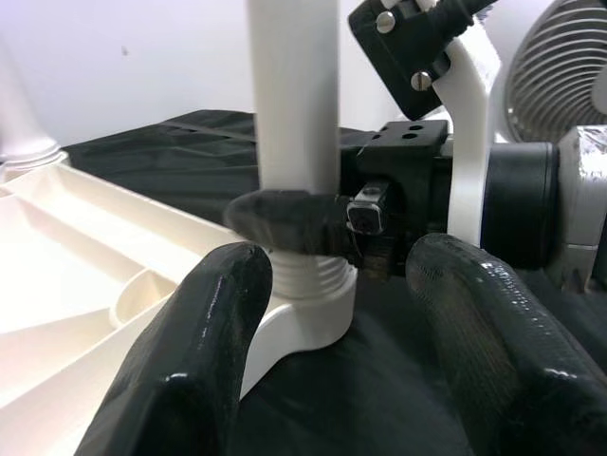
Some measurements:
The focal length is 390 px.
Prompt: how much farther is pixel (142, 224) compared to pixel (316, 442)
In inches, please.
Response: 4.6 inches

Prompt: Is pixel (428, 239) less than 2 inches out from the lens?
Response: no

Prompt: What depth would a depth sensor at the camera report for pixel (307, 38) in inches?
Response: 5.5 inches

